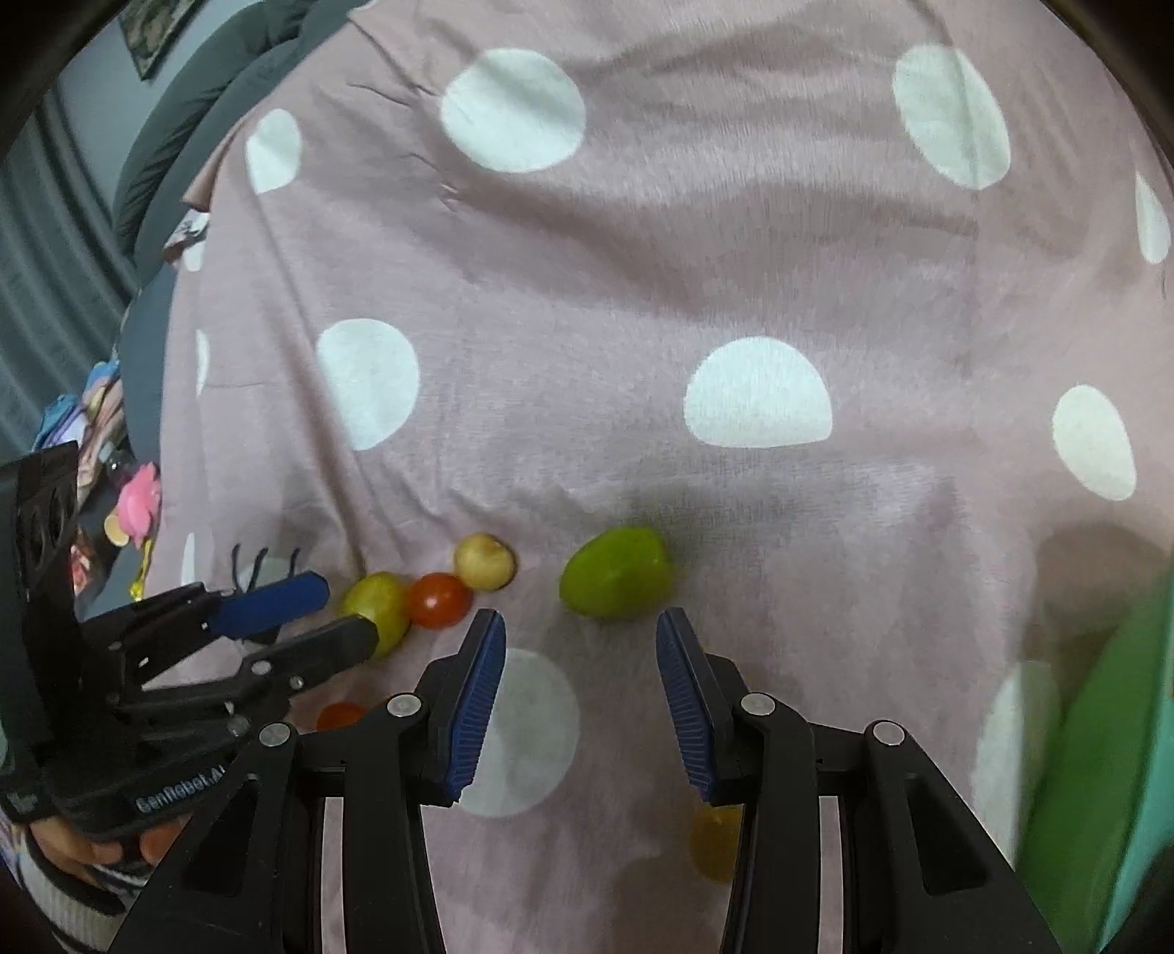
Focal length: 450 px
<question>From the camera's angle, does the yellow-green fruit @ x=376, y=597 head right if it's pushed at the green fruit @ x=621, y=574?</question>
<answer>yes</answer>
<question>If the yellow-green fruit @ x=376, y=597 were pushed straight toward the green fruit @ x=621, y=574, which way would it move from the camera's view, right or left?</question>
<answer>right</answer>
